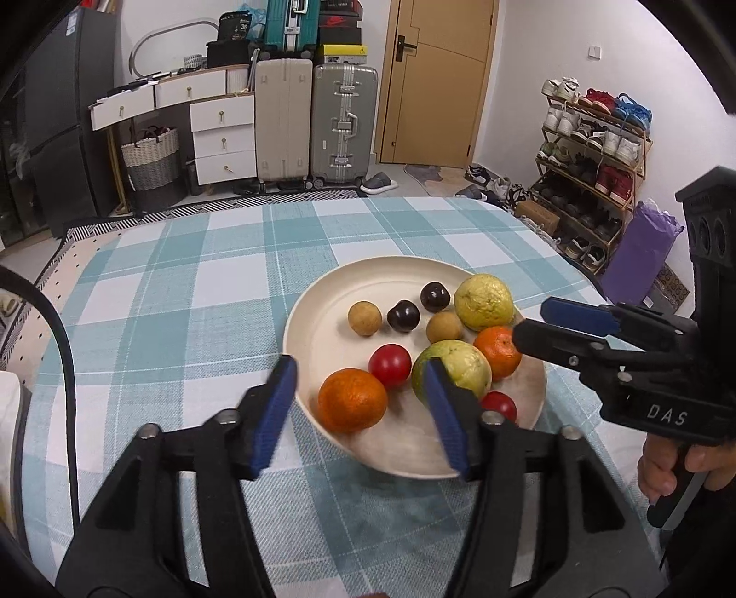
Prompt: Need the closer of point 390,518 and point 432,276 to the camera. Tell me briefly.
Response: Of the two, point 390,518 and point 432,276, the one nearest the camera is point 390,518.

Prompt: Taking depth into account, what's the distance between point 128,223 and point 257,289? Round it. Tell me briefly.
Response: distance from point 128,223 to point 257,289 is roughly 191 cm

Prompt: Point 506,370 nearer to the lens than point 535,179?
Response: Yes.

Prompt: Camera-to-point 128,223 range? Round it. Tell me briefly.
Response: Point 128,223 is at a depth of 142 cm.

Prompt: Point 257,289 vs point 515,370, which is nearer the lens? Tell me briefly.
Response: Between point 257,289 and point 515,370, the lens is nearest to point 515,370.

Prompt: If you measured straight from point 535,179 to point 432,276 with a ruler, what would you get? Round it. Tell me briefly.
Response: The distance of point 535,179 from point 432,276 is about 244 cm.

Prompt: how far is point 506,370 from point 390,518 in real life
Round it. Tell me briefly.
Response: Measured in 3D, the distance from point 390,518 to point 506,370 is 15 cm.

